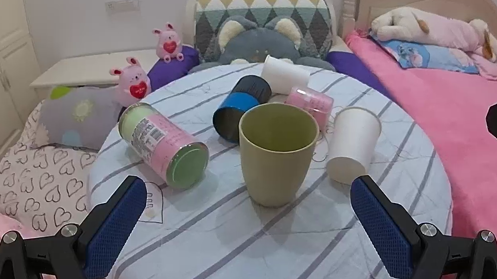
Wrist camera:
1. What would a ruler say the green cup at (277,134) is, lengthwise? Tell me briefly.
around 12 centimeters
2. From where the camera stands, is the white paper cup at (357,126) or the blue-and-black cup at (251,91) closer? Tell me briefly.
The white paper cup, it seems.
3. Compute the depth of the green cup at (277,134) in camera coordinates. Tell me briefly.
I'd estimate 28 centimeters.
